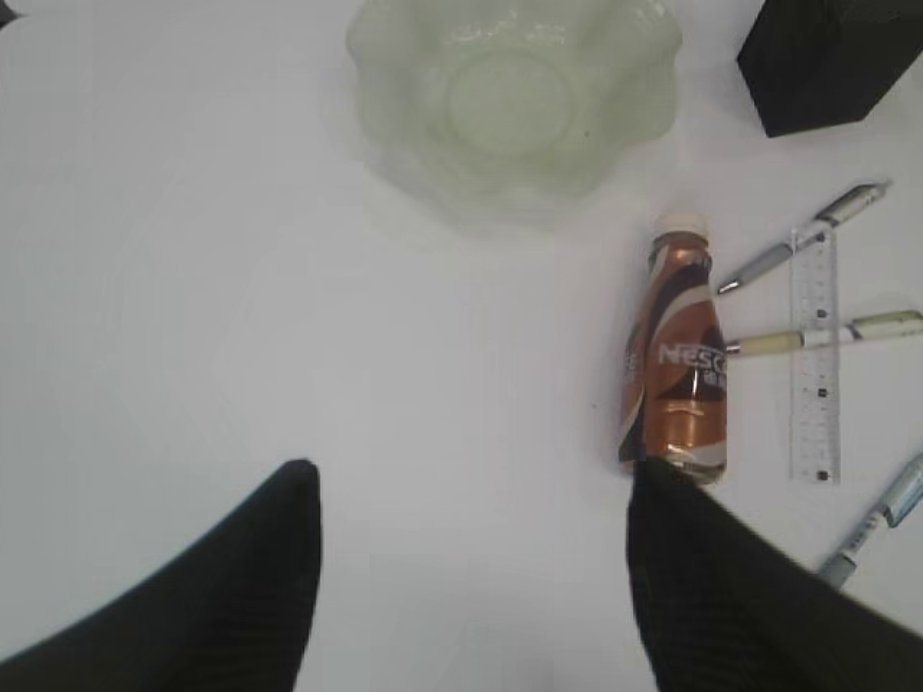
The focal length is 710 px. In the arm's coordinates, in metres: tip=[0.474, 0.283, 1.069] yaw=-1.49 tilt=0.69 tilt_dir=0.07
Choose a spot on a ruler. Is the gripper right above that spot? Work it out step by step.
Ruler: at (815, 291)
Spot straight below the gripper: (462, 548)
Error right in the image ≈ 0.223 m
Error up in the image ≈ 0.159 m
Image right, in the arm's axes = (cos(yaw), sin(yaw)) = (cos(-1.49), sin(-1.49)) = (0.081, -0.997)
Image up, in the arm's axes = (-sin(yaw), cos(yaw)) = (0.997, 0.081)
Move = error right * image right + error up * image up = 0.223 * (0.081, -0.997) + 0.159 * (0.997, 0.081) = (0.177, -0.209) m
Target = tip + move = (0.474, 0.283) + (0.177, -0.209) = (0.651, 0.074) m
Distance to move = sqrt(0.177^2 + (-0.209)^2) = 0.274 m
Lined up (within 0.02 m)? 0.274 >= 0.02, so no
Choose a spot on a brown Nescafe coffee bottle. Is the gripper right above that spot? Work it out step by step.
Brown Nescafe coffee bottle: at (674, 417)
Spot straight below the gripper: (462, 548)
Error right in the image ≈ 0.111 m
Error up in the image ≈ 0.066 m
Image right, in the arm's axes = (cos(yaw), sin(yaw)) = (cos(-1.49), sin(-1.49)) = (0.081, -0.997)
Image up, in the arm's axes = (-sin(yaw), cos(yaw)) = (0.997, 0.081)
Move = error right * image right + error up * image up = 0.111 * (0.081, -0.997) + 0.066 * (0.997, 0.081) = (0.075, -0.105) m
Target = tip + move = (0.474, 0.283) + (0.075, -0.105) = (0.549, 0.178) m
Distance to move = sqrt(0.075^2 + (-0.105)^2) = 0.129 m
Lined up (within 0.02 m)? 0.129 >= 0.02, so no
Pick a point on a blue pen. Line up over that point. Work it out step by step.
Blue pen: at (847, 562)
Spot straight below the gripper: (462, 548)
Error right in the image ≈ 0.213 m
Error up in the image ≈ -0.004 m
Image right, in the arm's axes = (cos(yaw), sin(yaw)) = (cos(-1.49), sin(-1.49)) = (0.081, -0.997)
Image up, in the arm's axes = (-sin(yaw), cos(yaw)) = (0.997, 0.081)
Move = error right * image right + error up * image up = 0.213 * (0.081, -0.997) + (-0.004) * (0.997, 0.081) = (0.013, -0.213) m
Target = tip + move = (0.474, 0.283) + (0.013, -0.213) = (0.487, 0.070) m
Distance to move = sqrt(0.013^2 + (-0.213)^2) = 0.213 m
Lined up to begin with (within 0.02 m)? 0.213 >= 0.02, so no
